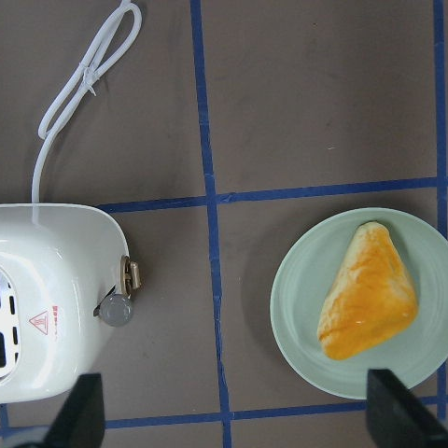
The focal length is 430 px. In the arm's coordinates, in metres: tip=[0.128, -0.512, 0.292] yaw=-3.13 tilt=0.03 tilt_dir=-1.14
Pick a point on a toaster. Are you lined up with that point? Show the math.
Toaster: at (55, 259)
Spot straight below the gripper: (215, 260)
Gap right in the image: about -0.114 m
Gap up in the image: about 0.026 m
Image right, in the arm's axes = (cos(yaw), sin(yaw)) = (cos(-3.13), sin(-3.13)) = (-1.000, -0.012)
Image up, in the arm's axes = (-sin(yaw), cos(yaw)) = (0.012, -1.000)
Move = gap right * image right + gap up * image up = -0.114 * (-1.000, -0.012) + 0.026 * (0.012, -1.000) = (0.114, -0.025) m
Target = tip + move = (0.128, -0.512) + (0.114, -0.025) = (0.242, -0.537) m
Length of the move = sqrt(0.114^2 + (-0.025)^2) = 0.117 m
Lined up (within 0.02 m)? 0.117 >= 0.02, so no
